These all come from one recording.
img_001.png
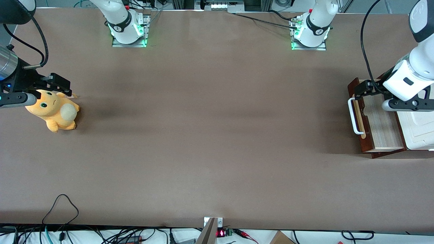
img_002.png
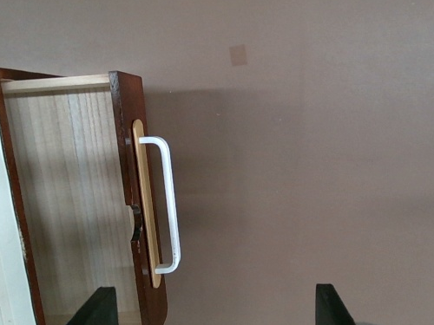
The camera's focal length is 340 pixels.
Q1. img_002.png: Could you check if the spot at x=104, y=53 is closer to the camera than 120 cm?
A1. yep

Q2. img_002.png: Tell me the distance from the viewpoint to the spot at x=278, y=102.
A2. 51.0 cm

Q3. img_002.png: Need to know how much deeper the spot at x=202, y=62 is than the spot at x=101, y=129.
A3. 11.0 cm

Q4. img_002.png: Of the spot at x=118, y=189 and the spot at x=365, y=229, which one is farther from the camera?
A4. the spot at x=365, y=229

